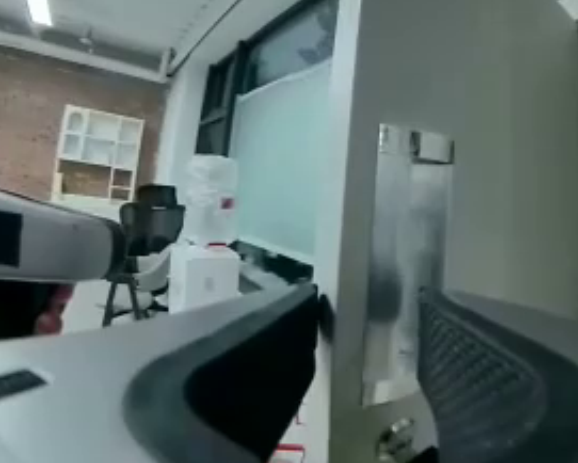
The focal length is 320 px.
What is the range offset of pixel [122, 56] behind pixel [267, 169]? Round it. Reply in plain English.
With pixel [267, 169] set to zero depth, pixel [122, 56] sits at 5 ft.

Give the depth of pixel [257, 92] relative to the camera. Round it. Reply in plain English.
Pixel [257, 92] lies at roughly 9 ft from the camera.

How far is pixel [154, 195] from pixel [323, 297]? Round it. Reply in plain English.
Pixel [323, 297] lies at a distance from pixel [154, 195] of about 9 ft.

So how far away from us is pixel [154, 195] in this picture? Round it. Reply in plain English.
From the lens, pixel [154, 195] is about 8 ft away.

